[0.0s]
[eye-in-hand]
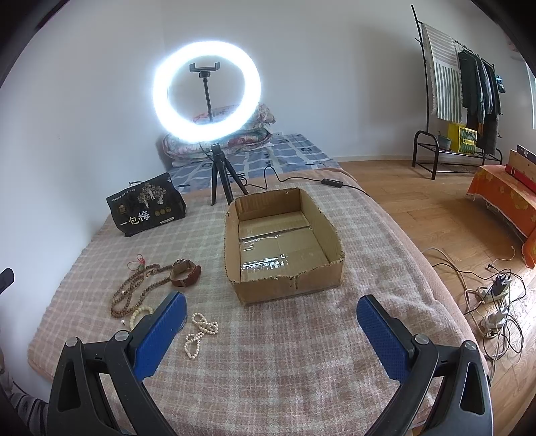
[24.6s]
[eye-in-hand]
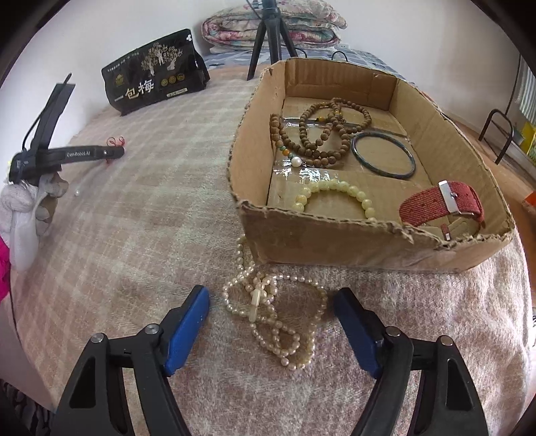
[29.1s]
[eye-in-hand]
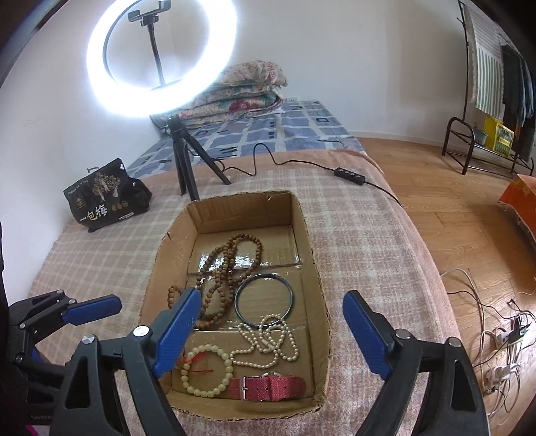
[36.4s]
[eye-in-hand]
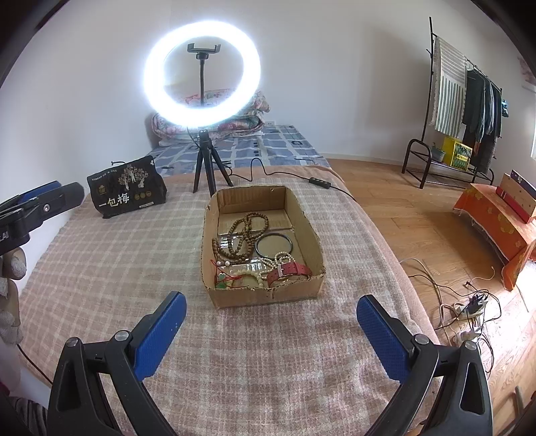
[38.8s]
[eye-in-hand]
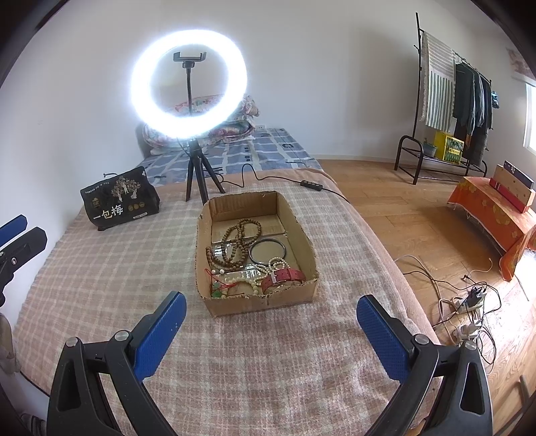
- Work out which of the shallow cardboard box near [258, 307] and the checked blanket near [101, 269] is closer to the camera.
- That would be the shallow cardboard box.
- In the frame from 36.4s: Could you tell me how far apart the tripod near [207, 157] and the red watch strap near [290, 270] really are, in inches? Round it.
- Looks like 14 in.
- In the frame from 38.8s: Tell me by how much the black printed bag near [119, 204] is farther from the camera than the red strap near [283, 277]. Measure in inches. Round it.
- That's about 8 in.
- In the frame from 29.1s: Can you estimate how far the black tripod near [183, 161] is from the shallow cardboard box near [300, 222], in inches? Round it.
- About 9 in.
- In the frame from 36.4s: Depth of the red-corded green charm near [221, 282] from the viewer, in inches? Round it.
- Around 12 in.
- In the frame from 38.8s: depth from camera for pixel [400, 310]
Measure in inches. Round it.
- 11 in or so.
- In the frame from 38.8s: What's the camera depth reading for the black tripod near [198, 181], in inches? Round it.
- I'd say 19 in.
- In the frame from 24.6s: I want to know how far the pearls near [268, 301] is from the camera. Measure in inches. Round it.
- I'd estimate 4 in.
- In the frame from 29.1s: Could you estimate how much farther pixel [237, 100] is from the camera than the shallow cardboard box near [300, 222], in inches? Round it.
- That's about 27 in.
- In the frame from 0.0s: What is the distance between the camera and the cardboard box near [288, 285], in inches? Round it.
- 11 in, roughly.
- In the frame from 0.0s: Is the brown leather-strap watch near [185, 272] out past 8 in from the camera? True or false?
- true
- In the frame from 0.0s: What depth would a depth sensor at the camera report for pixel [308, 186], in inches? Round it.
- Depth: 24 in.
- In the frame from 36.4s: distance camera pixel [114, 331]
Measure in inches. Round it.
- It's about 9 in away.
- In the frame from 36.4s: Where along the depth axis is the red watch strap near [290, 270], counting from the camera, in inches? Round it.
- The red watch strap near [290, 270] sits about 10 in away.
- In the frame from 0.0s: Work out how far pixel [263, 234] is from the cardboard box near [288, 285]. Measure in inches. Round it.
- Roughly 7 in in a straight line.
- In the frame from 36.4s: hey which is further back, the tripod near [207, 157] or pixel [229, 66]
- Pixel [229, 66] is deeper.
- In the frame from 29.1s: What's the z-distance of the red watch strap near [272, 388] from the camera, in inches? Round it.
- Close to 5 in.
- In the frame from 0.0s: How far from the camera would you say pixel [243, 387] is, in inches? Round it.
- Approximately 8 in.
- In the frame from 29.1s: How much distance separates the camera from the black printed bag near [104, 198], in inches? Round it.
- The depth is 15 in.
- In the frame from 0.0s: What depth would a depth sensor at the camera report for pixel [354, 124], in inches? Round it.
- About 62 in from the camera.
